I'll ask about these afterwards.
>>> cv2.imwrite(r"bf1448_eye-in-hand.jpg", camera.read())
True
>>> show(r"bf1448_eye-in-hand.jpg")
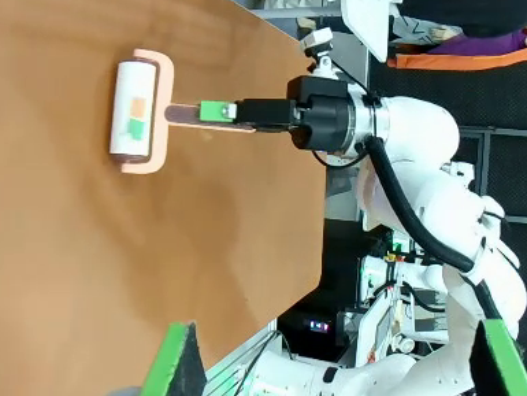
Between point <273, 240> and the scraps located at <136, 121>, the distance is 20.2 inches.
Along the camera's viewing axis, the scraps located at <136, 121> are 20.6 inches out.
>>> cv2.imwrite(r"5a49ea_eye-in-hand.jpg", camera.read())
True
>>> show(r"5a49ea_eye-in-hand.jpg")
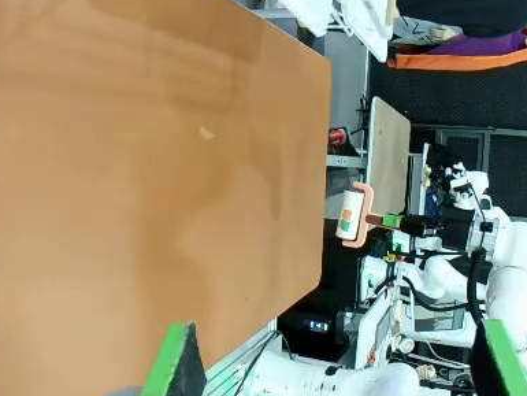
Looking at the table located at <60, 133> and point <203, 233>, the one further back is point <203, 233>.
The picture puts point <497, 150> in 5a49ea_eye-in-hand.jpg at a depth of 129.9 inches.
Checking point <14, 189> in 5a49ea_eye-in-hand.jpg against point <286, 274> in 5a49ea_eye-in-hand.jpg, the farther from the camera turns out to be point <286, 274> in 5a49ea_eye-in-hand.jpg.
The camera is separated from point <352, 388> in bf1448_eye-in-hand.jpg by 43.1 inches.
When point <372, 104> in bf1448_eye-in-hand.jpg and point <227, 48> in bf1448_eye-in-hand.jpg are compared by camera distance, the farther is point <227, 48> in bf1448_eye-in-hand.jpg.
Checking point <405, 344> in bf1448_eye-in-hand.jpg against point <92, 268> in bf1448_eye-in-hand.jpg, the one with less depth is point <92, 268> in bf1448_eye-in-hand.jpg.
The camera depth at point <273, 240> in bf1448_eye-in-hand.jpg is 38.7 inches.
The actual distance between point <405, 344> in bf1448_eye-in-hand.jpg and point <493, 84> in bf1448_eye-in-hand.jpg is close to 77.2 inches.
